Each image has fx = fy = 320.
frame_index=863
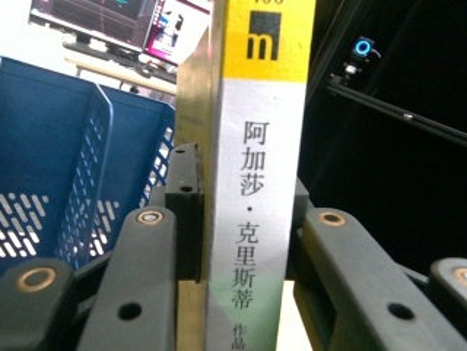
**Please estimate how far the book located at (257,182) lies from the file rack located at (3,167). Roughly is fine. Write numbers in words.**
thirty-two centimetres

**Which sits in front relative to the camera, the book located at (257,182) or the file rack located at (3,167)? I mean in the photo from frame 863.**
the book

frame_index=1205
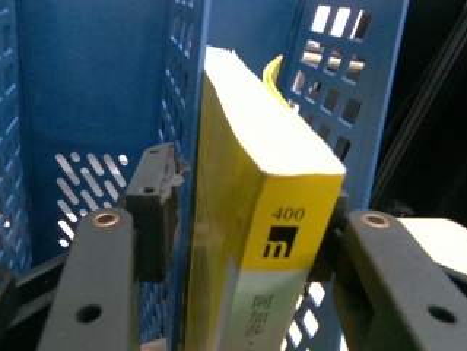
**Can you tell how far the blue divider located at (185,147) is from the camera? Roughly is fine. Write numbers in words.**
eleven centimetres

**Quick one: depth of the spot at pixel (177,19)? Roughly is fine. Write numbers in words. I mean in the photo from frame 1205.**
sixteen centimetres

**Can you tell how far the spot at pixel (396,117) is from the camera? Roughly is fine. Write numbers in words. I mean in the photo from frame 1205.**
one hundred fifty-four centimetres

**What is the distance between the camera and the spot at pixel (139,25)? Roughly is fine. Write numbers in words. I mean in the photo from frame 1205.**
eighteen centimetres

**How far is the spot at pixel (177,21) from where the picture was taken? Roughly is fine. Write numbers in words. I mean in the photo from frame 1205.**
sixteen centimetres

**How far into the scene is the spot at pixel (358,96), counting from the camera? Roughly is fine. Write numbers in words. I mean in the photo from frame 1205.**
fifteen centimetres

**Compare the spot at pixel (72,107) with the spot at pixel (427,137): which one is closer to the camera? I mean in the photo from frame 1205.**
the spot at pixel (72,107)

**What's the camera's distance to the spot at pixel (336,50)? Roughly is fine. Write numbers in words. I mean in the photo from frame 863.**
one hundred forty-two centimetres

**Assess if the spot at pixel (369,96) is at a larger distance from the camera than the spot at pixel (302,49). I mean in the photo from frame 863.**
yes

